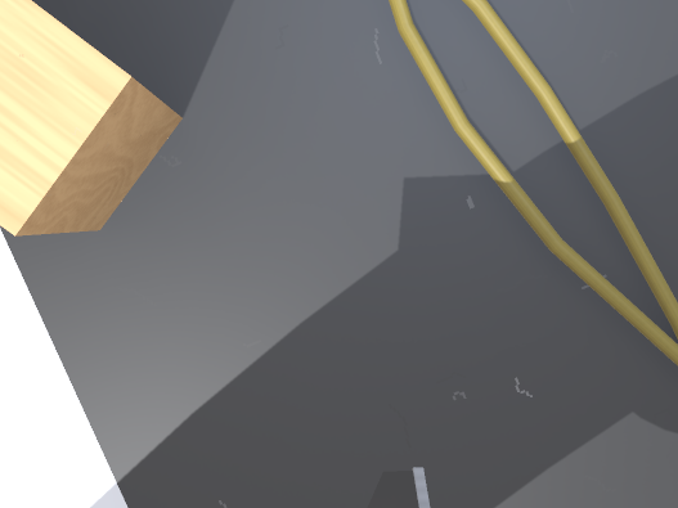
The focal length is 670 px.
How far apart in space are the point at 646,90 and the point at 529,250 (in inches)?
1.68

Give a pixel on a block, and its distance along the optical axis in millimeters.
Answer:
[22,106], 100 millimeters

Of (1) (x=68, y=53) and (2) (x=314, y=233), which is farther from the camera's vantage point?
(2) (x=314, y=233)

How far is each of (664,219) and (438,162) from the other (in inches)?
2.05

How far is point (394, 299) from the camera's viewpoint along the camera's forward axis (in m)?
0.15

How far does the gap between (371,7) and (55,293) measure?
9.2 centimetres

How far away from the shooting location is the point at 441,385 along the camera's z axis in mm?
149

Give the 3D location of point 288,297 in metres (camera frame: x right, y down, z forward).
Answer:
(-0.011, 0.010, 0.146)

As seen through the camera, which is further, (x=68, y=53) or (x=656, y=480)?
(x=656, y=480)

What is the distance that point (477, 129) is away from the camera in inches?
5.75

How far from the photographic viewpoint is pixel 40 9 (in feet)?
0.32

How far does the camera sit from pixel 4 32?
0.10m

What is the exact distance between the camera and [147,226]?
143 mm

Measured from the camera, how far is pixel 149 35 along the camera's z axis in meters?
0.14

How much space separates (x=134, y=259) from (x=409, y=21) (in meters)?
0.08

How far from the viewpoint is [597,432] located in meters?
0.15

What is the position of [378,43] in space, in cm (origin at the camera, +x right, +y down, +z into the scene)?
(0.8, -4.5, 14.4)
